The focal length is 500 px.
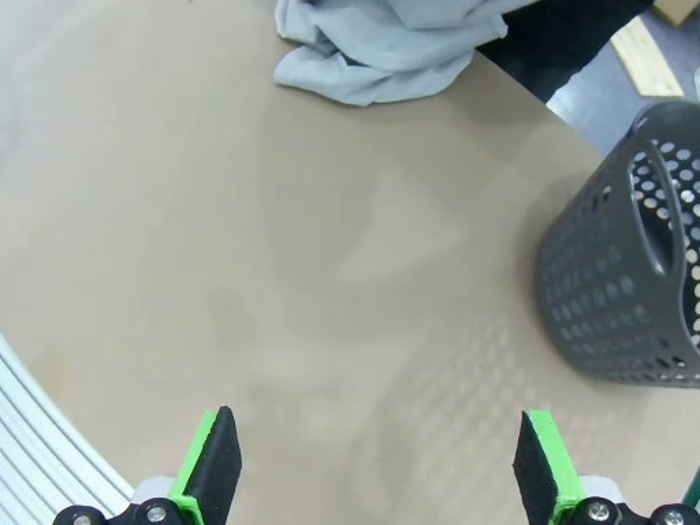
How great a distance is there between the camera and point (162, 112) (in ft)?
1.59

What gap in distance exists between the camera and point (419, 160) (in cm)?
50.4

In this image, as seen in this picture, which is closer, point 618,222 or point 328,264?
point 618,222

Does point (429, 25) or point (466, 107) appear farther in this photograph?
point (466, 107)

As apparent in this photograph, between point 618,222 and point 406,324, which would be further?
point 406,324

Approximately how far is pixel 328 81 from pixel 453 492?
42.2 cm

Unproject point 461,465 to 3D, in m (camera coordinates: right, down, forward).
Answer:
(0.102, 0.188, 0.425)

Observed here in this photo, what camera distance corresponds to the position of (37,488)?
0.48m

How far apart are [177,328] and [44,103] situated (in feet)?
1.02

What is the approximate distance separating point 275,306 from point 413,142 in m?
0.22

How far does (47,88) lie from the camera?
1.562ft

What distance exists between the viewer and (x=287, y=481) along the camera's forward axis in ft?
1.32

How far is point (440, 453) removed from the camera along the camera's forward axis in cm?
42.6

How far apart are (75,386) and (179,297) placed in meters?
0.13

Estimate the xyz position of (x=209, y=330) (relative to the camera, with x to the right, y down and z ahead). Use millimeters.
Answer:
(-126, 60, 431)

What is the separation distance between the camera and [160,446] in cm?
39.7

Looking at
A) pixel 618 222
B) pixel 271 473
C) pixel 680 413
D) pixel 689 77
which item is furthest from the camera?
pixel 689 77

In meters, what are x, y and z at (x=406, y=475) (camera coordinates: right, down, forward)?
(0.050, 0.191, 0.417)

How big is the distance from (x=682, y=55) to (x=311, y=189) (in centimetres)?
252.7

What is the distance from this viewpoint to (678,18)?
6.516ft

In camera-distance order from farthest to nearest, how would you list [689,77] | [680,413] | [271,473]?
[689,77] → [680,413] → [271,473]

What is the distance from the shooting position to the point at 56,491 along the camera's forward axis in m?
0.48

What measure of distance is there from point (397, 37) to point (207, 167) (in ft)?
0.74
